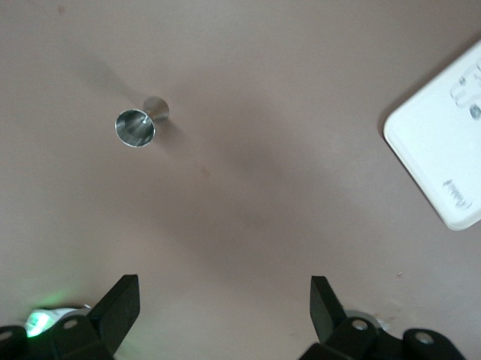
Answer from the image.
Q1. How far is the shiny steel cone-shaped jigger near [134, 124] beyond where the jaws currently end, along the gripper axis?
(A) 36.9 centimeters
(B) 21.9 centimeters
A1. B

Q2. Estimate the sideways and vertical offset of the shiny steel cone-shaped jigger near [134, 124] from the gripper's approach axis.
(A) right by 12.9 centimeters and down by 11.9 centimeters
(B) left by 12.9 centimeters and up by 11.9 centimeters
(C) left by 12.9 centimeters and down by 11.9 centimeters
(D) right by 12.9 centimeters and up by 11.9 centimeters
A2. B

